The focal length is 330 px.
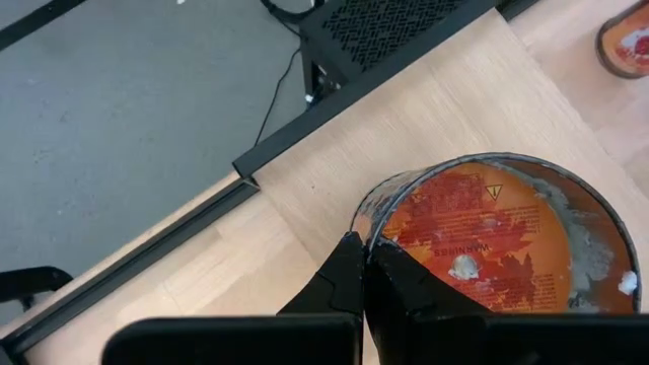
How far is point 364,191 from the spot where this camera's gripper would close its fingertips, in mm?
93

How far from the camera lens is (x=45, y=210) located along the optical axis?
1168 millimetres

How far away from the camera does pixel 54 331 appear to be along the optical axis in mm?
321

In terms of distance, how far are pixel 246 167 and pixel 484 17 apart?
0.183 metres

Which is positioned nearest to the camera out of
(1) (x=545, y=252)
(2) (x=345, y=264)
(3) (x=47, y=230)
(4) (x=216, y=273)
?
(2) (x=345, y=264)

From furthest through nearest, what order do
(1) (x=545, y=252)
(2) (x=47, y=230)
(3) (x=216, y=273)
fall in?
(2) (x=47, y=230) > (3) (x=216, y=273) > (1) (x=545, y=252)

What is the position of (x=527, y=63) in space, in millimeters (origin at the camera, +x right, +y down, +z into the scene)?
(132, -80, 213)

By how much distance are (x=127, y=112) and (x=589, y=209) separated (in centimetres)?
140.7

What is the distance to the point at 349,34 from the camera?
0.657 m

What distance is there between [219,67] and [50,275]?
99.3cm

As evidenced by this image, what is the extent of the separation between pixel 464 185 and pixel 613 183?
0.524 feet

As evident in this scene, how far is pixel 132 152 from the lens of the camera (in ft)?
3.920

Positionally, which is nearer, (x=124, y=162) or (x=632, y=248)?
(x=632, y=248)

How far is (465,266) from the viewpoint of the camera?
11.9 centimetres

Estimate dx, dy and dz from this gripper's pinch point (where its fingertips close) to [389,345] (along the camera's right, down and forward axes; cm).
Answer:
(0.4, 1.7, -3.6)

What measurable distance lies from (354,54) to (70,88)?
1162 millimetres

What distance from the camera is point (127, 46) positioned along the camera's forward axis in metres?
1.233

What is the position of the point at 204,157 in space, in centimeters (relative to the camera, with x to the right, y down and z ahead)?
(-44.8, -10.4, 119.8)

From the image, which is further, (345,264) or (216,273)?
(216,273)

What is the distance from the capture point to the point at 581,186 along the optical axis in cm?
10.5

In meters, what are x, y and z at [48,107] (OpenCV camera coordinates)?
(-1.034, -0.289, 1.204)

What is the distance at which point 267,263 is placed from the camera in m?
0.337

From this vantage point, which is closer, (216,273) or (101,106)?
(216,273)

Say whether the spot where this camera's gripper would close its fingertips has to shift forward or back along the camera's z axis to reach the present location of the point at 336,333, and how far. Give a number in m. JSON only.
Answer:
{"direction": "back", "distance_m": 0.074}

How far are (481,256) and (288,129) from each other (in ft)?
0.348

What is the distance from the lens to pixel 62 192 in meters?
1.176

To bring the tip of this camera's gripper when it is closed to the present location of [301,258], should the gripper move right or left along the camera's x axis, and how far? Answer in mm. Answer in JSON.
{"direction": "left", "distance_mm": 36}
